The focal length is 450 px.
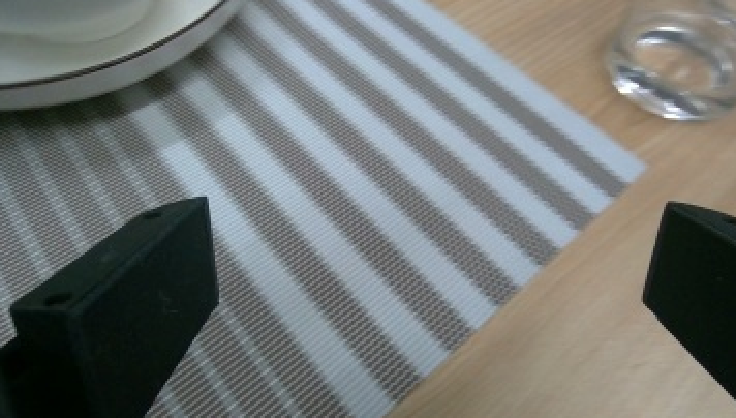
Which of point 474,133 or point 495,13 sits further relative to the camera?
point 495,13

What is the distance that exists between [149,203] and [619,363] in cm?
16.9

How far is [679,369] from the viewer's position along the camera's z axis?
5.47 inches

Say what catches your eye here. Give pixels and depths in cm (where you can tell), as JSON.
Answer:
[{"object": "glass", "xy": [683, 67]}, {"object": "mat", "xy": [364, 222], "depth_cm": 16.3}]

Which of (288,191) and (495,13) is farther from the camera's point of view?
(495,13)

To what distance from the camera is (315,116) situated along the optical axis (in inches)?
7.42

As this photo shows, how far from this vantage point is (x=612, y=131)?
7.46 inches

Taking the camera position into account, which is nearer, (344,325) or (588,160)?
(344,325)

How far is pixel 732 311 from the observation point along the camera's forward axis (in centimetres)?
6.6

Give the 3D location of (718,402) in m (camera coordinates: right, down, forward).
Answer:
(0.109, 0.060, 0.134)

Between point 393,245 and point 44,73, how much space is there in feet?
0.532

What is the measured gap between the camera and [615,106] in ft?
0.646

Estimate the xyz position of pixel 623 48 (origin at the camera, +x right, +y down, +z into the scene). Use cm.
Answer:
(12.0, -7.6, 20.3)

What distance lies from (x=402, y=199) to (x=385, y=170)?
0.014 meters

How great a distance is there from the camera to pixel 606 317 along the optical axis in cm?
14.7

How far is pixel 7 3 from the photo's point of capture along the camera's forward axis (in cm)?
14.8

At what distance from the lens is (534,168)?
17.8 centimetres

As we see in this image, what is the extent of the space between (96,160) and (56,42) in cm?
6.5
